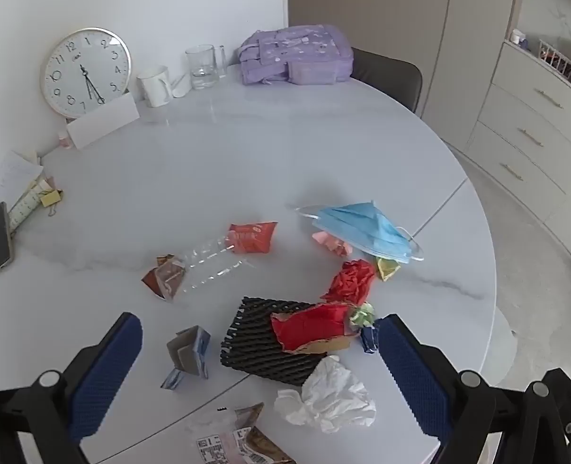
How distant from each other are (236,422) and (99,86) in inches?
31.15

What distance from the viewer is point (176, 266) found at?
389 millimetres

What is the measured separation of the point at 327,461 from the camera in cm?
25.7

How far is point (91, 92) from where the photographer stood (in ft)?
1.868

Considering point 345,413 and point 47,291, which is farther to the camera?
point 47,291

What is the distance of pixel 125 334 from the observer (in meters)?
0.085

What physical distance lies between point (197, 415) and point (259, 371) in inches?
3.81

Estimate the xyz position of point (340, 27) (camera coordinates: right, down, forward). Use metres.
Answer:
(0.479, -1.638, 1.899)

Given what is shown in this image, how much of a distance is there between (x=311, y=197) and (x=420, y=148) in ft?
1.018

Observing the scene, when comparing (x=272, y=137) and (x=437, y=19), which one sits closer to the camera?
(x=272, y=137)

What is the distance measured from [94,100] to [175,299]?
0.599 m

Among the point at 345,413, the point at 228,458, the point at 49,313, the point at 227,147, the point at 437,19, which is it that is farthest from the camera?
the point at 437,19

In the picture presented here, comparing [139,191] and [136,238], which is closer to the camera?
[136,238]

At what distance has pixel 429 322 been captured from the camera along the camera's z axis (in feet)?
1.188

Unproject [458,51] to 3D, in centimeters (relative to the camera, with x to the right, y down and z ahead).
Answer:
(111.8, -112.9, 133.6)

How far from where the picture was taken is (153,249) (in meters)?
0.424

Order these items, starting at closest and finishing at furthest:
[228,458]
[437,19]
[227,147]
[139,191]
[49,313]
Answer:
[228,458] < [49,313] < [139,191] < [227,147] < [437,19]

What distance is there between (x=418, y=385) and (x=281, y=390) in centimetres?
26.7

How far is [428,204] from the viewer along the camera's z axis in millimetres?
492

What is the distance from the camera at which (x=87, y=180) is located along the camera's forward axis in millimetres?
525

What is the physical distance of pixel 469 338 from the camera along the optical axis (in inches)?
13.55

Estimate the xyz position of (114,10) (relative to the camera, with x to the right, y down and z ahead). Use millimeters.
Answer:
(-419, -582, 488)

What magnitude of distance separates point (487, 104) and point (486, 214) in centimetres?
70.4
